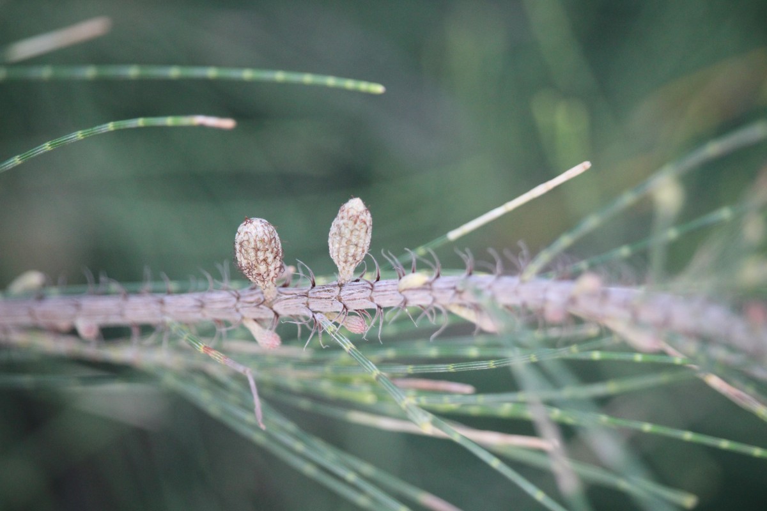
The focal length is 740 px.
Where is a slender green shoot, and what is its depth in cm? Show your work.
Location: (658, 238)
Edges: (543, 276), (759, 204)
Apparent size = √((759 − 543)² + (276 − 204)²) = 228 px
Physical size ≈ 2.2 cm
Depth = focal length × physical size ÷ apparent size = 740 × 2.2 ÷ 228 = 7.1 cm
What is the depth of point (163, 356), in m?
0.074
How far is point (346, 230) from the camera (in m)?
0.052
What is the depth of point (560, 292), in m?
0.059
